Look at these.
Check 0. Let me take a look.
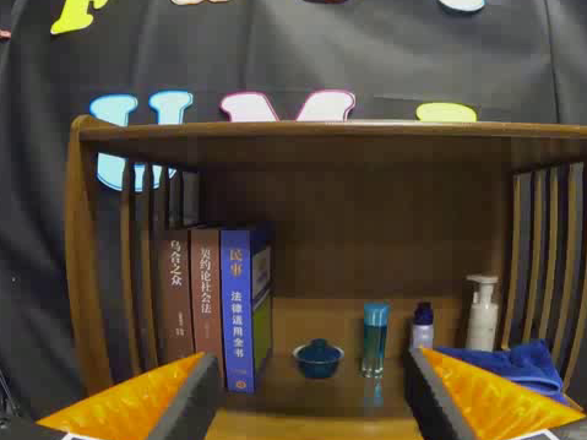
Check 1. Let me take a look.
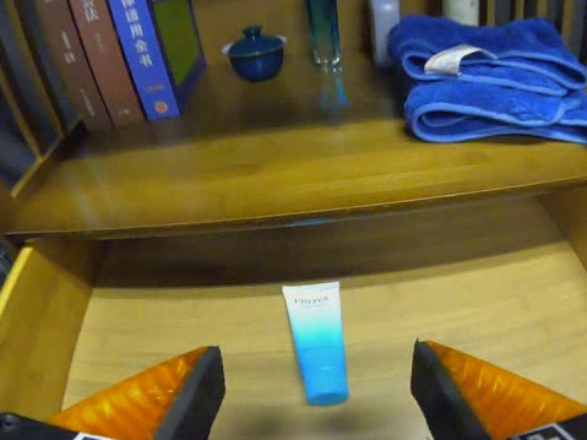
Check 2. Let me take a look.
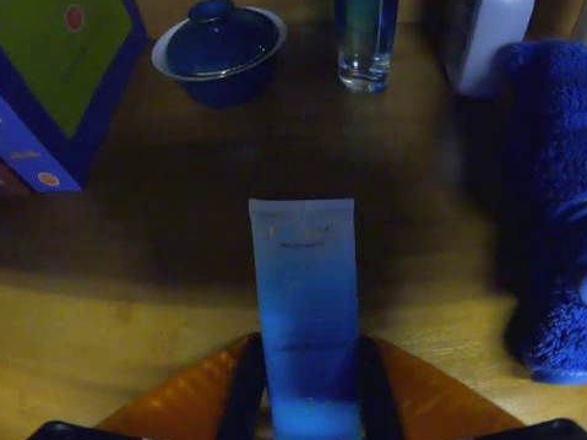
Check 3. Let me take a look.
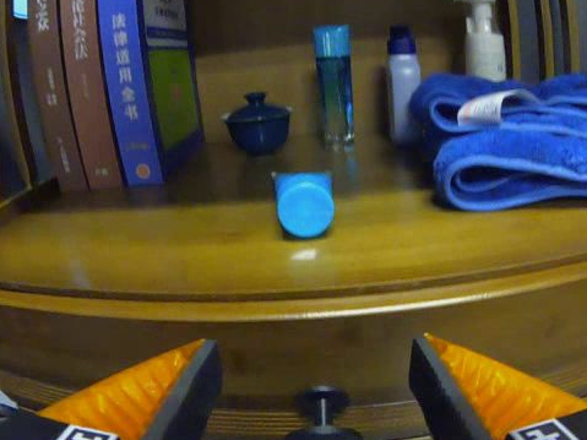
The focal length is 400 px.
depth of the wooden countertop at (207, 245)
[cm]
22.0 cm
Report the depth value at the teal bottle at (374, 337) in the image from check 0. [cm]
55.3 cm
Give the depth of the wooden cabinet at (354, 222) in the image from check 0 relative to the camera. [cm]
65.0 cm
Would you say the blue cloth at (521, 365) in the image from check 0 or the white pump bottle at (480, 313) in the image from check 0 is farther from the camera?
The white pump bottle
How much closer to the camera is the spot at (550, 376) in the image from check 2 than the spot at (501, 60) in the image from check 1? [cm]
14.3 cm
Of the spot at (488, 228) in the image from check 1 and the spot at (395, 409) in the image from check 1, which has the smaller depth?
The spot at (395, 409) in the image from check 1
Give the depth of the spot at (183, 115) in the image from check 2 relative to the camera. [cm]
22.8 cm
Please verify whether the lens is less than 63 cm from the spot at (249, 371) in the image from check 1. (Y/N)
Y
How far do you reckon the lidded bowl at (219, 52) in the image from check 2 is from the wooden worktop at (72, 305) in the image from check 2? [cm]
16.3 cm
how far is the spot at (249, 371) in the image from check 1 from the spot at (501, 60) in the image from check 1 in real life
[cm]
34.2 cm
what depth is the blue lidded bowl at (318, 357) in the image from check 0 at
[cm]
55.2 cm
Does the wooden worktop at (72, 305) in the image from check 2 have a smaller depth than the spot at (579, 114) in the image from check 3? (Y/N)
Y
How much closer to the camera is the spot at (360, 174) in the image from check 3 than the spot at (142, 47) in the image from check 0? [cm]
71.4 cm
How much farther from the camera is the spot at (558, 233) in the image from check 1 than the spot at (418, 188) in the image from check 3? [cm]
6.3 cm
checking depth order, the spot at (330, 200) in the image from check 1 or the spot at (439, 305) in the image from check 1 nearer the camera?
The spot at (330, 200) in the image from check 1
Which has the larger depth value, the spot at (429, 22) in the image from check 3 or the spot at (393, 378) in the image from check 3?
The spot at (429, 22) in the image from check 3
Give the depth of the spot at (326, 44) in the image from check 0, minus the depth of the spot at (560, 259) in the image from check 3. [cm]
83.4 cm
